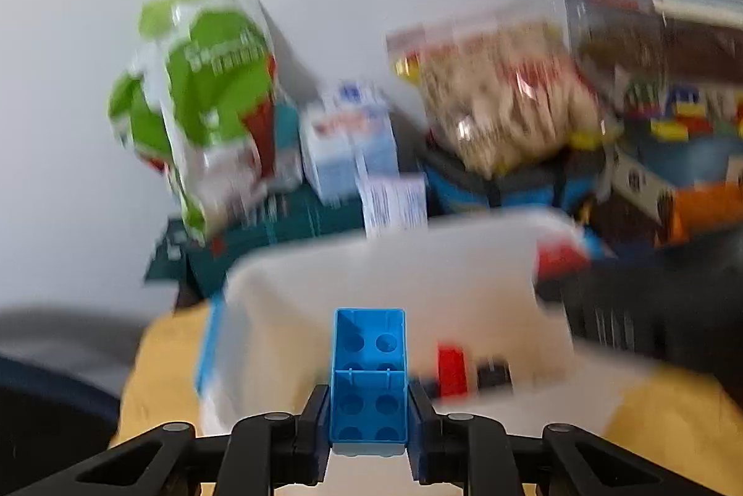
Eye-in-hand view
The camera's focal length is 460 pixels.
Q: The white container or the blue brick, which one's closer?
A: The blue brick.
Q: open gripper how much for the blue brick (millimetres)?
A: 23 mm.
